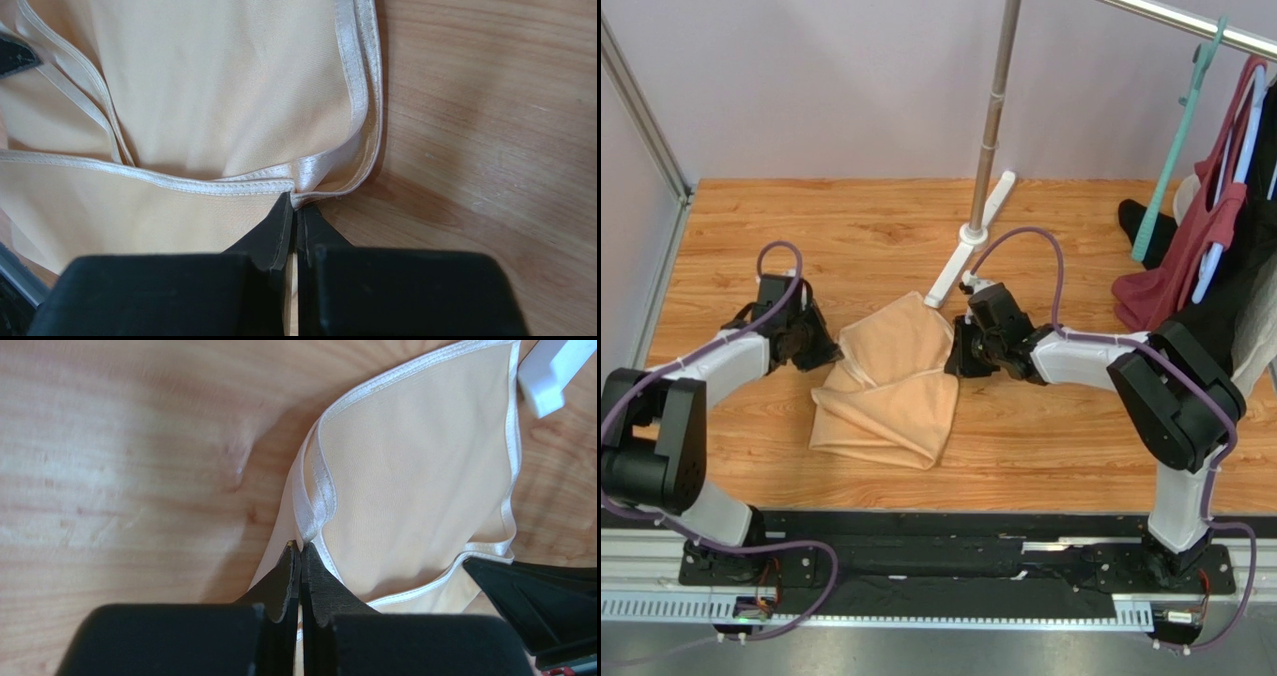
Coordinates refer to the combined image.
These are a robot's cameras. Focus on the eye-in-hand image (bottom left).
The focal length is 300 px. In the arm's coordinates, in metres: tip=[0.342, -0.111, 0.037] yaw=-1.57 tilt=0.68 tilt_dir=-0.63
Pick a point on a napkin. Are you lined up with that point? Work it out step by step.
Napkin: at (413, 466)
Spot straight below the gripper: (285, 533)
Gap right in the image: about 0.094 m
Gap up in the image: about 0.029 m
Image right, in the arm's axes = (cos(yaw), sin(yaw)) = (cos(-1.57), sin(-1.57)) = (0.001, -1.000)
Image up, in the arm's axes = (-sin(yaw), cos(yaw)) = (1.000, 0.001)
Move = gap right * image right + gap up * image up = 0.094 * (0.001, -1.000) + 0.029 * (1.000, 0.001) = (0.029, -0.094) m
Target = tip + move = (0.342, -0.111) + (0.029, -0.094) = (0.371, -0.205) m
Length of the move = sqrt(0.029^2 + (-0.094)^2) = 0.098 m
Lined up (within 0.02 m)? 0.098 >= 0.02, so no
